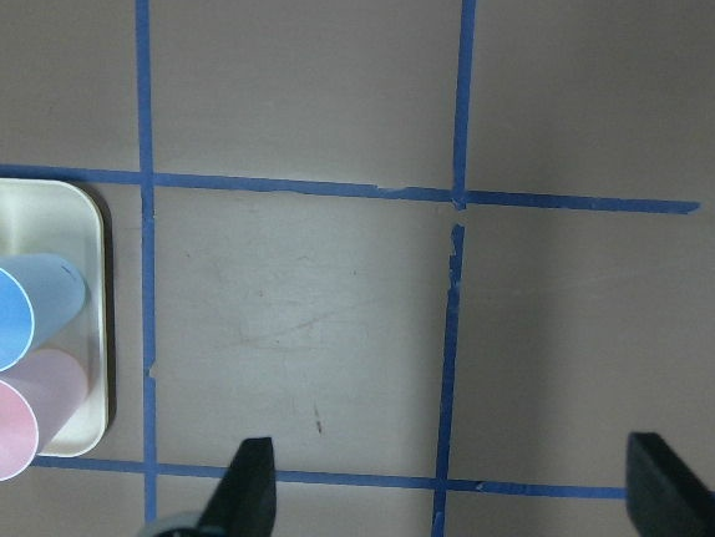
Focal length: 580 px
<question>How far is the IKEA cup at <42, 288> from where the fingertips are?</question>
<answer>35 cm</answer>
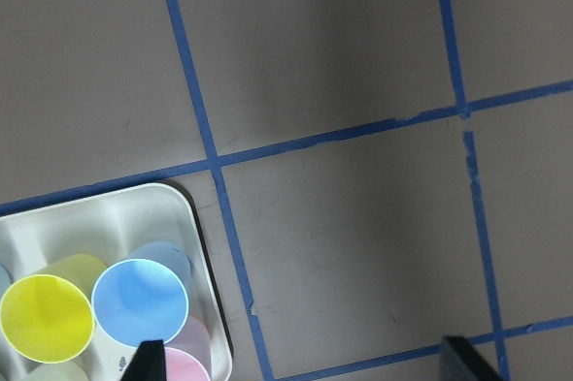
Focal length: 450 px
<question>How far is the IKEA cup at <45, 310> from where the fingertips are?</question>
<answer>30 cm</answer>
